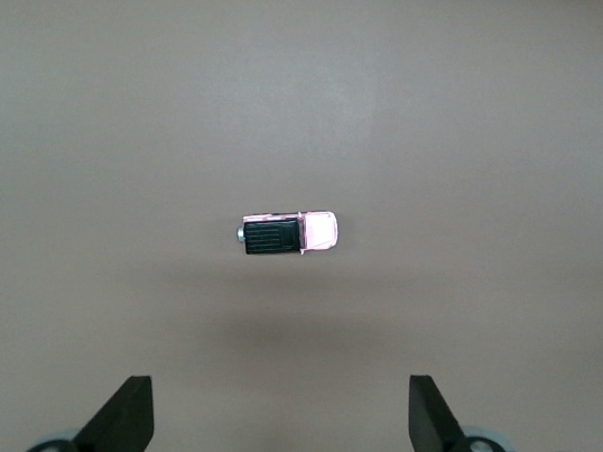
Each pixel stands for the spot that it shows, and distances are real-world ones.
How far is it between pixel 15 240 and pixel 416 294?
57.4cm

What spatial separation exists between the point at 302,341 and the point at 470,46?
470mm

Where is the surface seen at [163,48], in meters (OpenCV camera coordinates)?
(-0.186, -0.238, 0.580)

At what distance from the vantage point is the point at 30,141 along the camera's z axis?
0.600 meters

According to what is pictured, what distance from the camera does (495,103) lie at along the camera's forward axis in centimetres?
58.1

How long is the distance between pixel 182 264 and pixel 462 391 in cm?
44.8

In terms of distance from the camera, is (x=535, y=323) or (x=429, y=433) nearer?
(x=429, y=433)

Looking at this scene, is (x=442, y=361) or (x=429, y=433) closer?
(x=429, y=433)

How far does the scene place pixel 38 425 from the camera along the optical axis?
2.145 feet

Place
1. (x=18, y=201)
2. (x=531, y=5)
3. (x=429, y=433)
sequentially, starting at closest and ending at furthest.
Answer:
(x=429, y=433) < (x=531, y=5) < (x=18, y=201)

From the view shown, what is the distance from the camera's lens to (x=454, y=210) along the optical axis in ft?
1.974

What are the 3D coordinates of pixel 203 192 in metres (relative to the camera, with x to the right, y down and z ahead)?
(-0.136, -0.047, 0.605)

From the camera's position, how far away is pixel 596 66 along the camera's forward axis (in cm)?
57.2

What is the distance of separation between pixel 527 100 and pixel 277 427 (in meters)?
0.587

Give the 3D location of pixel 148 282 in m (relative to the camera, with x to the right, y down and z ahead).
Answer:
(-0.218, 0.080, 0.623)

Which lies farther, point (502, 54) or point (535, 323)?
point (535, 323)

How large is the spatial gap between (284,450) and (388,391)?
0.588 feet

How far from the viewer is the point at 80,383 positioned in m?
0.644

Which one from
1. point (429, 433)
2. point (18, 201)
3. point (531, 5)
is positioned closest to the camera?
point (429, 433)

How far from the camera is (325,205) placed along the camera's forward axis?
0.604 meters

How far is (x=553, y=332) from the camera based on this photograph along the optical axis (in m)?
0.622

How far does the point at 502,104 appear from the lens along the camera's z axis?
58.1cm

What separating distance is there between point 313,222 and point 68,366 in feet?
1.371
